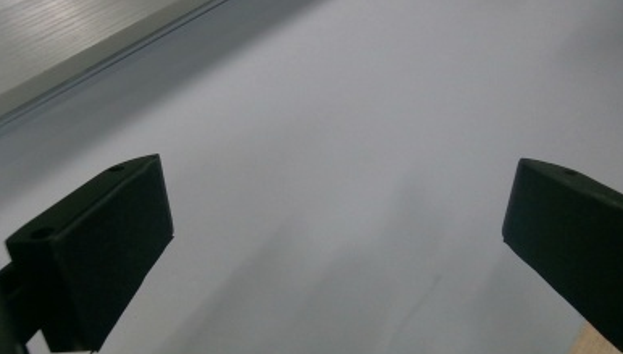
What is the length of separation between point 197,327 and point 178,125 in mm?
95

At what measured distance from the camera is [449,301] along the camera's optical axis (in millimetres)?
123

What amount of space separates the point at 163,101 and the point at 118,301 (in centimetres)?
12.7

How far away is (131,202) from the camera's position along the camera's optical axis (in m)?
0.078

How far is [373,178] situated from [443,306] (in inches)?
2.23

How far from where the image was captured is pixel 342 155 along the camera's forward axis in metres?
0.158

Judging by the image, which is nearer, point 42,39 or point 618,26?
point 42,39

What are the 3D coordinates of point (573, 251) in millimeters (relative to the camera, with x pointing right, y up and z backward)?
(56, -16, -73)

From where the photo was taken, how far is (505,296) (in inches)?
4.89

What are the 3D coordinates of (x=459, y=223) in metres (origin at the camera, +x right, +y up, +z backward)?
(0.059, -0.019, -0.139)

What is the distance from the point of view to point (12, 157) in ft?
0.524

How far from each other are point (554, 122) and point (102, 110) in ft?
0.730

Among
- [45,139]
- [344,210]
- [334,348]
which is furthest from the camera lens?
[45,139]

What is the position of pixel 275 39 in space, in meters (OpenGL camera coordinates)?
(-0.021, 0.079, -0.203)

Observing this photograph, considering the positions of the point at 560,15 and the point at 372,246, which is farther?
the point at 560,15

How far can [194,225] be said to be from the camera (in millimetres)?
140

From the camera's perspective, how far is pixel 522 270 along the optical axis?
12.9 centimetres

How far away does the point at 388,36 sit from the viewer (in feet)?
0.668

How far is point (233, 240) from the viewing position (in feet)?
0.448

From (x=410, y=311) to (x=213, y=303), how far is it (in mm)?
69

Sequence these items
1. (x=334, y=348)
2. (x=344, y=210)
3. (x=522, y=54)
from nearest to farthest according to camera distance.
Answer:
(x=334, y=348), (x=344, y=210), (x=522, y=54)

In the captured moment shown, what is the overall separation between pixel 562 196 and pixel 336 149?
0.317ft

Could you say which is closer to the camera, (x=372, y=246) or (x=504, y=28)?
(x=372, y=246)
